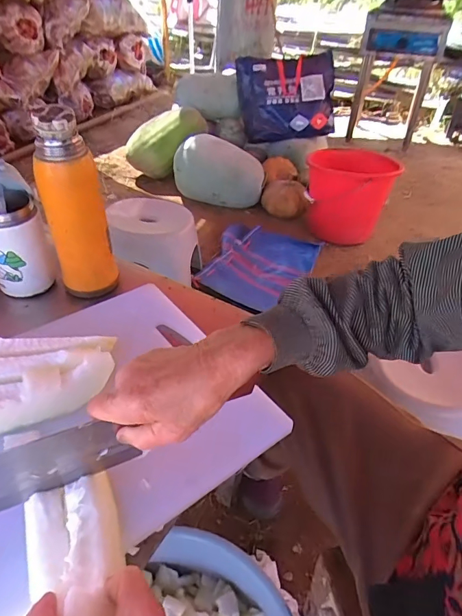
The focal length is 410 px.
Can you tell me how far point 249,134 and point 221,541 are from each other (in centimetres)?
203.3

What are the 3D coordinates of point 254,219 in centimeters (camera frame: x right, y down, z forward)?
(11.0, -41.1, 191.6)

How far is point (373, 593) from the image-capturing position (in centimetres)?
38.5

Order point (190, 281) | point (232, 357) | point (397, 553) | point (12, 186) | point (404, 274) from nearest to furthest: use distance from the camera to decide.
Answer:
point (232, 357) → point (404, 274) → point (397, 553) → point (12, 186) → point (190, 281)

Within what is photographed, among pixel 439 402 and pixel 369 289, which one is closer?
pixel 369 289

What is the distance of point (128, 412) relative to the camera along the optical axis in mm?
306

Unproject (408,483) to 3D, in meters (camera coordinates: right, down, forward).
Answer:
(0.210, 0.207, 0.488)

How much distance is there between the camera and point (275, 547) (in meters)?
0.858

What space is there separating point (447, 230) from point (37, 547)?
90.45 inches

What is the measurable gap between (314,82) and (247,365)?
85.92 inches

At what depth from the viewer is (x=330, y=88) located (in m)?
2.216

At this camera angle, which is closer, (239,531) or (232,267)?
(239,531)

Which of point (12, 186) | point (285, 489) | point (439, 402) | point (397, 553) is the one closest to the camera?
point (397, 553)

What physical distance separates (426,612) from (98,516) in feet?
0.931

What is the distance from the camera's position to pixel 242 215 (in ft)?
6.514

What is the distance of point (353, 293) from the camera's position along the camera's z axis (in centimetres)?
35.4

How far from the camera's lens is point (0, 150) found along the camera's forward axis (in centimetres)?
236.2

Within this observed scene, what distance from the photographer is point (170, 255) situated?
139.9 centimetres

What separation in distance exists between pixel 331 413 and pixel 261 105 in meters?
1.911

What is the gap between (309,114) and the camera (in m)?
2.121

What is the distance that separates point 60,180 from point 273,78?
1.917 metres

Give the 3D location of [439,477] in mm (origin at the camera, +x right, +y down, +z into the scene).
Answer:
(246, 201, 489)

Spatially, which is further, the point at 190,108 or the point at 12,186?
the point at 190,108
